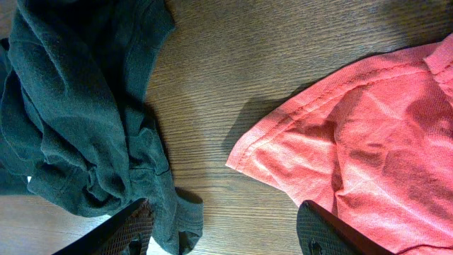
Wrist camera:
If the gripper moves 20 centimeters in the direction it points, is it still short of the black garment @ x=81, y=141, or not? no
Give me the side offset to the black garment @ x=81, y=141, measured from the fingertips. left by 10.5 centimeters
